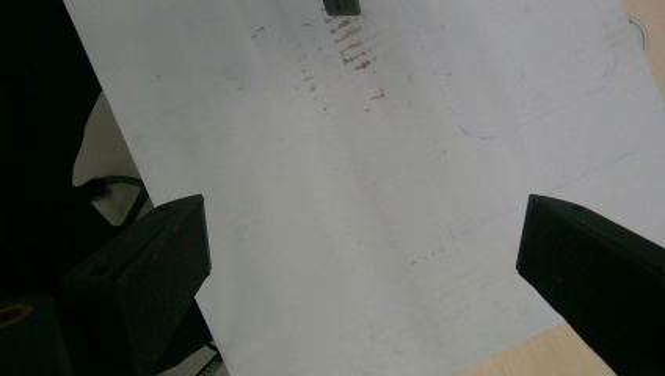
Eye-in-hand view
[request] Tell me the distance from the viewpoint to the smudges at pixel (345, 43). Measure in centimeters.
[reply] About 33.2cm.
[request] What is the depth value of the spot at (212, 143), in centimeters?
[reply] About 32.8cm.
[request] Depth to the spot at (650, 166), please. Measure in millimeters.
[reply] Estimated at 341mm.
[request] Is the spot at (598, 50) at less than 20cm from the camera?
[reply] No
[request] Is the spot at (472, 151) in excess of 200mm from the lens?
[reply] Yes
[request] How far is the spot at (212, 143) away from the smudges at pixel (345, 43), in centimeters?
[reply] About 16.2cm.
